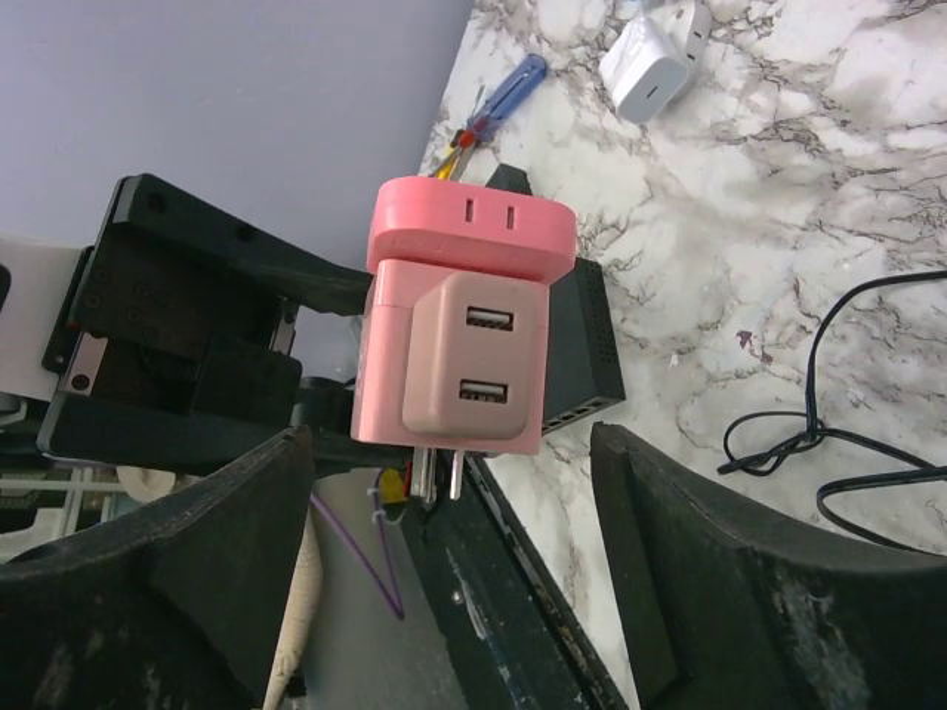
**Question:** If this photo were flipped vertically, top to bottom, would the plug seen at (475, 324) be on the right or left side of the white charger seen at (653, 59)?
(A) right (B) left
**Answer:** (B)

**Question:** Coming at the white charger from the same side as the plug: is that the left or right in the camera image?
(A) right (B) left
**Answer:** (B)

**Question:** If the photo is trimmed a little at a time from the top, which of the white charger or the plug gets cut off first?
(A) the plug (B) the white charger
**Answer:** (B)

